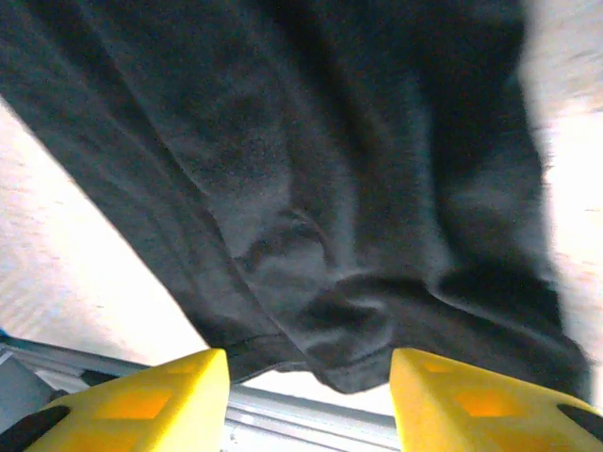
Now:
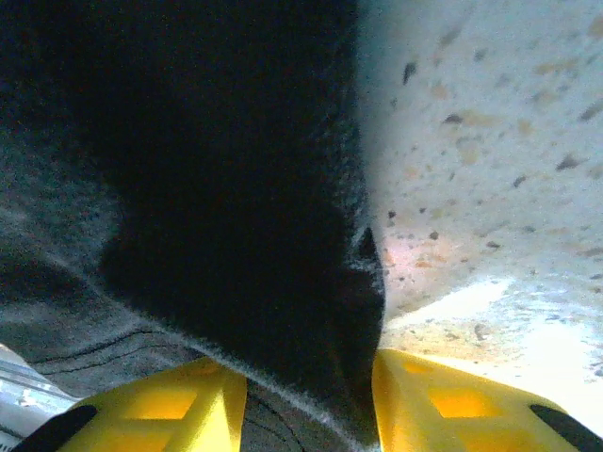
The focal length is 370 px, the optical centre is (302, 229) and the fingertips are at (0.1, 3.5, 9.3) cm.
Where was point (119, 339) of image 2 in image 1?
[378, 350]
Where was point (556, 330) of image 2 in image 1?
out of view
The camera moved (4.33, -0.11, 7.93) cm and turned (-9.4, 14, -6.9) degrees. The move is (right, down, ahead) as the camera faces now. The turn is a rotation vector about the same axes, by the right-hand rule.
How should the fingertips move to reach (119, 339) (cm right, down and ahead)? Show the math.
In image 1: (378, 350)
Lens distortion: small
Without the rotation = (378, 350) rotated by (9.4, -14, 6.9) degrees = (275, 287)
Shift in x = 275 - 119 = 156 px
Pixels from centre = 275 - 302 = -27 px
Depth = (focal length * move right - pixels from centre * move ahead) / shift = (370 * 4.33 - (-27) * 7.93) / 156 = (1602.1 - (-214.11)) / 156 = 1816.21 / 156 = 11.6 cm
Right of the camera = (x - centre x) * depth / focal length = (119 - 302) * 11.6 / 370 = -5.7 cm
Down from the camera = (y - centre y) * depth / focal length = (339 - 229) * 11.6 / 370 = 3.4 cm
From the fingertips = (right, down, depth) - fingertips = (-5.7, 3.4, 11.6) - (0.1, 3.5, 9.3) = (-5.8, -0.1, 2.3) cm
Between the fingers? no
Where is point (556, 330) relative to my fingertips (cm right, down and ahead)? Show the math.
In image 1: out of view, so can't triangulate
Depth ~ 7.3 cm
Right of the camera = (x - centre x) * depth / focal length = (556 - 302) * 7.3 / 370 = 5.0 cm
Down from the camera = (y - centre y) * depth / focal length = (330 - 229) * 7.3 / 370 = 2.0 cm
From the fingertips = (right, down, depth) - fingertips = (5.0, 2.0, 7.3) - (0.1, 3.5, 9.3) = (4.9, -1.5, -2.0) cm
Between the fingers? no
